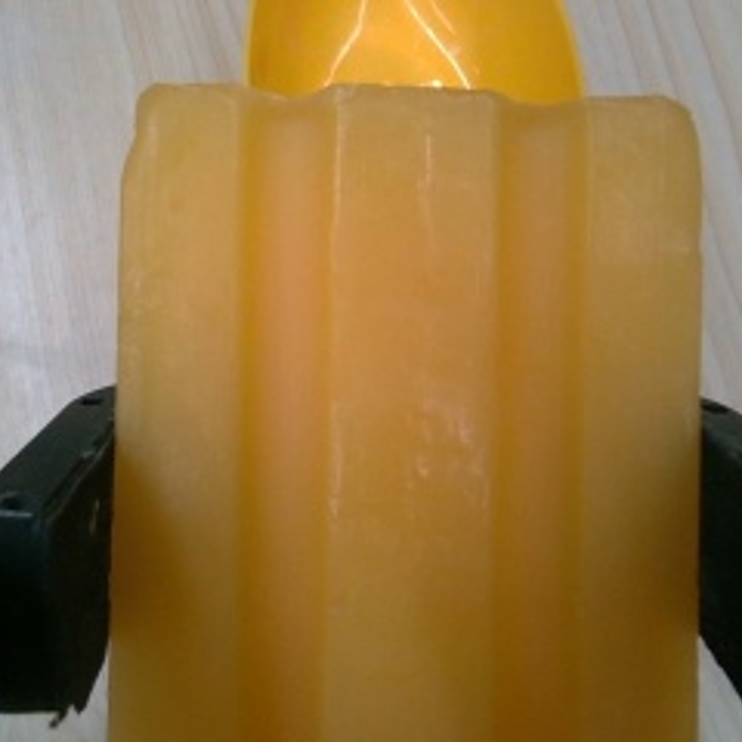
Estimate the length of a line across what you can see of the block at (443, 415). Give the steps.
True size ≈ 6.7 cm
Edges: (119, 412), (700, 418)
Size in pixels = √((700 − 119)² + (418 − 412)²) = 581 px
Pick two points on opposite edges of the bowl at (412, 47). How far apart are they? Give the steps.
True size ≈ 10.6 cm
Edges: (248, 51), (576, 51)
Size in pixels = 576 − 248 = 328 px
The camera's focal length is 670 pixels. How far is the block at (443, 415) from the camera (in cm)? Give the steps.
Distance from the camera = focal length × true size / size in pixels = 670 × 6.7 / 581 = 7.7 cm
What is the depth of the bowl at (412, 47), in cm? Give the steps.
Distance from the camera = focal length × true size / size in pixels = 670 × 10.6 / 328 = 21.7 cm
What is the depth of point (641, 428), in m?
0.08
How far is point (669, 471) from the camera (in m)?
0.08
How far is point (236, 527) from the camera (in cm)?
7.6
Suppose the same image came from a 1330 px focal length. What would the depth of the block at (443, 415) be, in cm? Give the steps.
Distance from the camera = focal length × true size / size in pixels = 1330 × 6.7 / 581 = 15.3 cm
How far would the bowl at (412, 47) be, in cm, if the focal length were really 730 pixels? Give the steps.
Distance from the camera = focal length × true size / size in pixels = 730 × 10.6 / 328 = 23.6 cm
